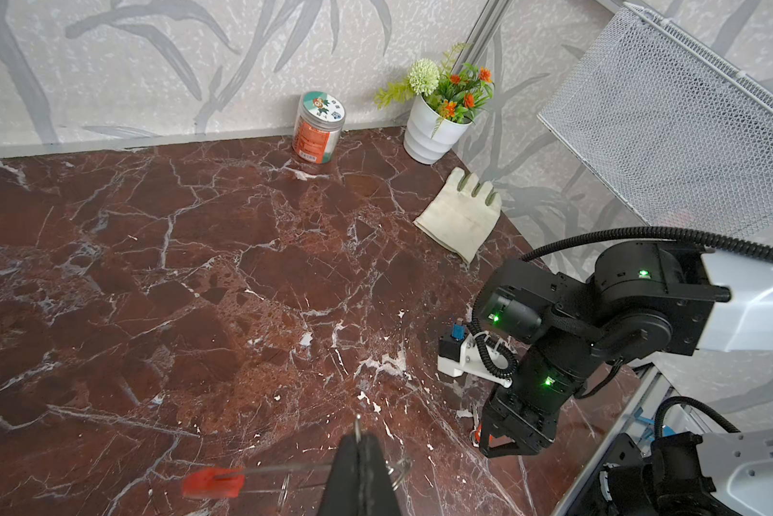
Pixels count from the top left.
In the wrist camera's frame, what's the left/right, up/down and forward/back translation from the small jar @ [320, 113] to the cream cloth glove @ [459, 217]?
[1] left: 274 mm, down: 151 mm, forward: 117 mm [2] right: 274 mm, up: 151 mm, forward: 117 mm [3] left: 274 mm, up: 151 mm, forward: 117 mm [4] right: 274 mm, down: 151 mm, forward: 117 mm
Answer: 4
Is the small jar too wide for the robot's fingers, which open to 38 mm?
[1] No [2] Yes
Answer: 2
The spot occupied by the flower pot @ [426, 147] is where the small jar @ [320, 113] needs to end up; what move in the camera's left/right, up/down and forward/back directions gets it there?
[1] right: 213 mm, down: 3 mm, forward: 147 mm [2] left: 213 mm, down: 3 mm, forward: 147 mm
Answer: 1
